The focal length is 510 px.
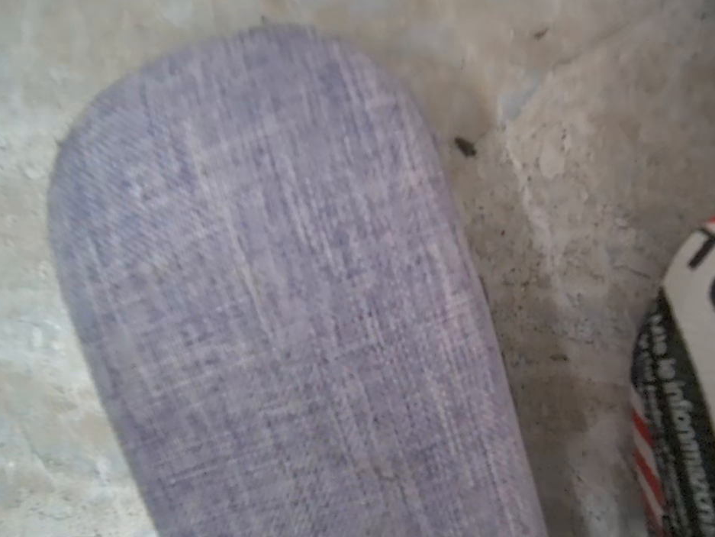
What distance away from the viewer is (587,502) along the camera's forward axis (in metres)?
0.102

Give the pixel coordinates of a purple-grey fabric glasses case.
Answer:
(288, 361)

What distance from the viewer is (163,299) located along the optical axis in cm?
7.8

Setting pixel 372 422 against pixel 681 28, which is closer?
pixel 372 422

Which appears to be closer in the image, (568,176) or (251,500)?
(251,500)

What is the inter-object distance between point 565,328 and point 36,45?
112 mm

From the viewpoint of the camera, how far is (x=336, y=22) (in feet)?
0.337

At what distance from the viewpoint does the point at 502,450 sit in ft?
0.240

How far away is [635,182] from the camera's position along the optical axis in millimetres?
99

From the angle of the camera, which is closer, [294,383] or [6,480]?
[294,383]

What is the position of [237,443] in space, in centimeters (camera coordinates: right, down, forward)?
(-1.8, 2.5, 7.7)

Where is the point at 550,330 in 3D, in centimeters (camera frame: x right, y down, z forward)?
(4.0, 1.2, 10.1)

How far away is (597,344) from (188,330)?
0.078m

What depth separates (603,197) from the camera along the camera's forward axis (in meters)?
0.100

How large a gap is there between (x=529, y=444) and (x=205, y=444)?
0.216ft

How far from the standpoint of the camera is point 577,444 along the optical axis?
102 mm

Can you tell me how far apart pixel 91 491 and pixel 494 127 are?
4.31 inches

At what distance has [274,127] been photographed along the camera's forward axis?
7.8cm
